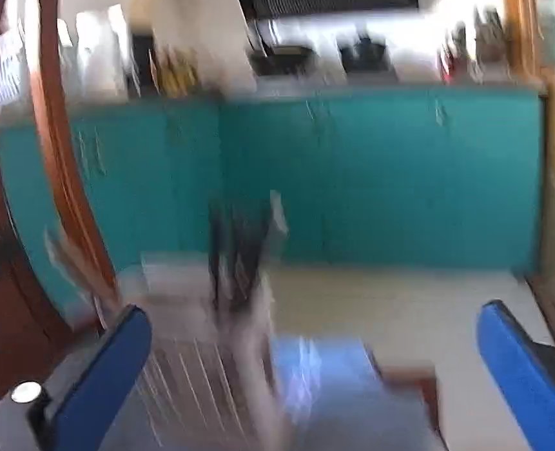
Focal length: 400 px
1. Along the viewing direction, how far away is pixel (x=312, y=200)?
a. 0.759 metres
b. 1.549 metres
b. 1.549 metres
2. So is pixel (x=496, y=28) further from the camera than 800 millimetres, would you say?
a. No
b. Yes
b. Yes
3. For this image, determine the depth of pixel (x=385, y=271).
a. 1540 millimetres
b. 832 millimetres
a. 1540 millimetres
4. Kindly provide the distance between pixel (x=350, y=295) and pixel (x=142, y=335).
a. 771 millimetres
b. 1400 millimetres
b. 1400 millimetres
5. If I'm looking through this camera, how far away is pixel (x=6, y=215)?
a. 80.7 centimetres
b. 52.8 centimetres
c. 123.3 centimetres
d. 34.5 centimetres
d. 34.5 centimetres
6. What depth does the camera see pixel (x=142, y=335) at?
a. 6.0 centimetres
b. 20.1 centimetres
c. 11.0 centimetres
c. 11.0 centimetres
